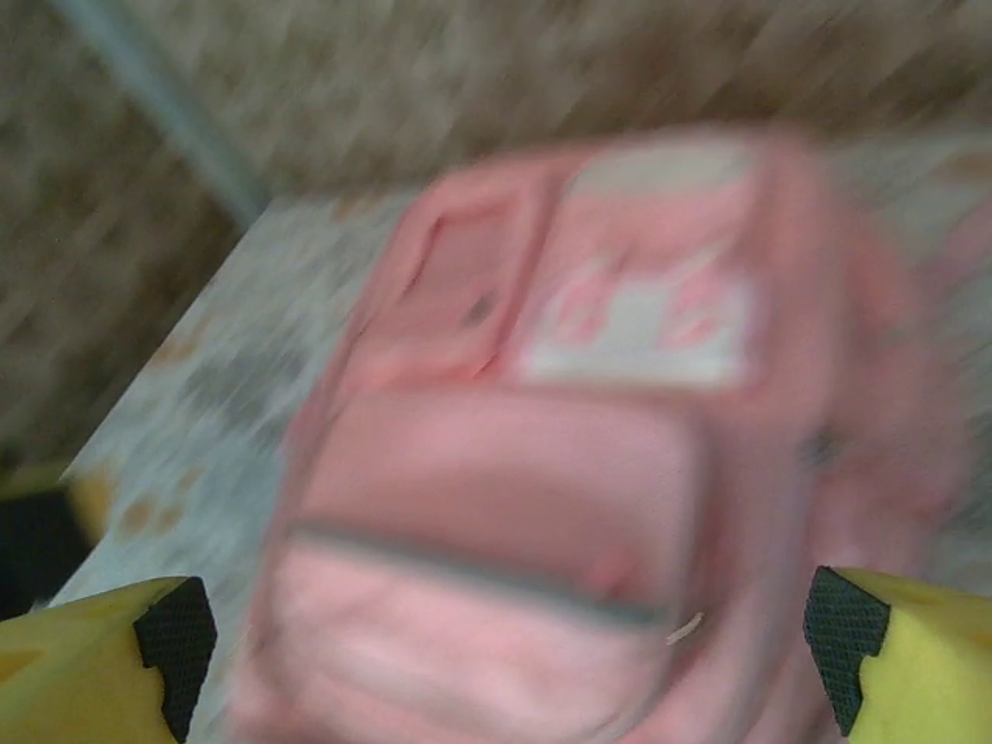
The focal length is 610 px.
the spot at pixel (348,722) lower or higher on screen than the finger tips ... lower
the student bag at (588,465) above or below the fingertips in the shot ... above
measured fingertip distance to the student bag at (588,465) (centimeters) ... 17
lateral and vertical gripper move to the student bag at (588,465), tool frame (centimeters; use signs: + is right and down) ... 4, 7
